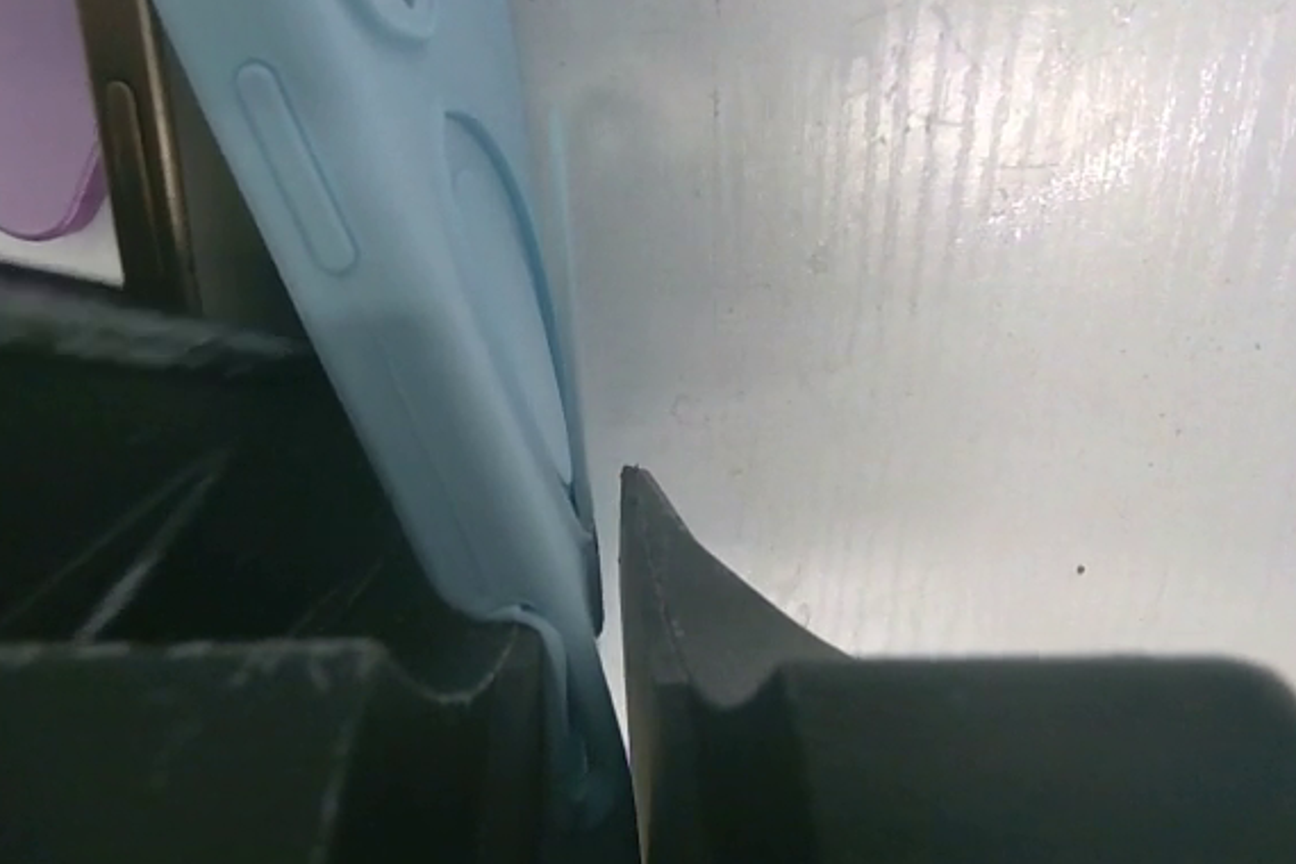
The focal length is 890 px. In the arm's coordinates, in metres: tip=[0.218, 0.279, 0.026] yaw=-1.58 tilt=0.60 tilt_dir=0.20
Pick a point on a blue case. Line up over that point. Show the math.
Blue case: at (346, 53)
Spot straight below the gripper: (608, 458)
Gap right in the picture ~ -0.010 m
Gap up in the picture ~ 0.065 m
Picture right, in the arm's axes = (cos(yaw), sin(yaw)) = (cos(-1.58), sin(-1.58)) = (-0.009, -1.000)
Picture up, in the arm's axes = (-sin(yaw), cos(yaw)) = (1.000, -0.009)
Move = gap right * picture right + gap up * picture up = -0.010 * (-0.009, -1.000) + 0.065 * (1.000, -0.009) = (0.065, 0.009) m
Goal = tip + move = (0.218, 0.279) + (0.065, 0.009) = (0.283, 0.288) m
Length of the move = sqrt(0.065**2 + 0.009**2) = 0.066 m
Lined up before the move (within 0.02 m)? 0.066 >= 0.02, so no
